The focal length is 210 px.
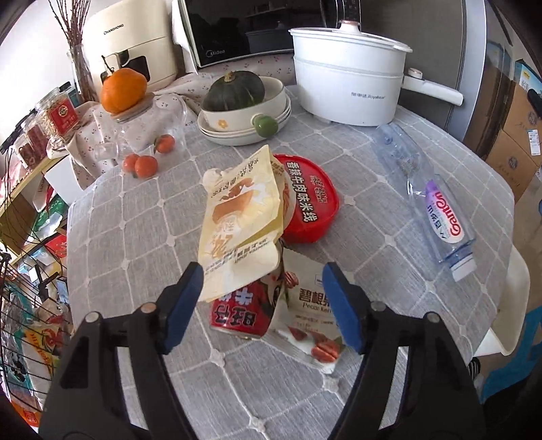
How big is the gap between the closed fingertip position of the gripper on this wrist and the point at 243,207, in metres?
0.058

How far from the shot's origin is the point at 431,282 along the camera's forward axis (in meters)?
0.158

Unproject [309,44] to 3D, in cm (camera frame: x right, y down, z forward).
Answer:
(7.7, -27.3, 24.9)

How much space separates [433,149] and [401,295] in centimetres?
30.7

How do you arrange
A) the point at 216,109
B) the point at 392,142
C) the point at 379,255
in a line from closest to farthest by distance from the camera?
the point at 379,255 < the point at 392,142 < the point at 216,109

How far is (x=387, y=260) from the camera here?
0.185m

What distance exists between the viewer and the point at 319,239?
21.2 cm

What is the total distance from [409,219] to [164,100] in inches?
19.15

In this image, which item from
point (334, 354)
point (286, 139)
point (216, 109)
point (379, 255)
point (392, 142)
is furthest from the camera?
point (286, 139)

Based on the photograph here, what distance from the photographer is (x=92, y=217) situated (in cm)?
26.7

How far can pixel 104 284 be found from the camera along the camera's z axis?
19.2 cm

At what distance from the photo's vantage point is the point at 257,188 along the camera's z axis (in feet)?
0.572

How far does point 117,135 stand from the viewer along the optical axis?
10.64 inches

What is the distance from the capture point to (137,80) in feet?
0.728

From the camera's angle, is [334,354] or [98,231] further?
[98,231]

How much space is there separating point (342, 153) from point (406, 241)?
0.166 m

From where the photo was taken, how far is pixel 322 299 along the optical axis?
0.147m

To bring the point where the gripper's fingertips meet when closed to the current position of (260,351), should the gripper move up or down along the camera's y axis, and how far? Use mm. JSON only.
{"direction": "down", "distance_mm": 83}

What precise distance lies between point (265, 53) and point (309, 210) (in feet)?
1.311

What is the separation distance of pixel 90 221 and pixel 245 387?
1.096 ft

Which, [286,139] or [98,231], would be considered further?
[286,139]

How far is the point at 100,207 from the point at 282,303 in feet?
1.101

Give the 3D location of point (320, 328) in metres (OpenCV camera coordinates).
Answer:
(0.043, 0.085, 0.131)

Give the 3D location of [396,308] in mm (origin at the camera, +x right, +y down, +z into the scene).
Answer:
(128, 91, 152)

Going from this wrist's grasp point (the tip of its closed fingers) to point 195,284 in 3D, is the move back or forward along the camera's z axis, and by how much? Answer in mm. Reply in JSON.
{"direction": "back", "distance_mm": 33}

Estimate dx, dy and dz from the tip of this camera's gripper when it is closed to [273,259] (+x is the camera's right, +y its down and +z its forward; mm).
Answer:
(7, -10, -20)
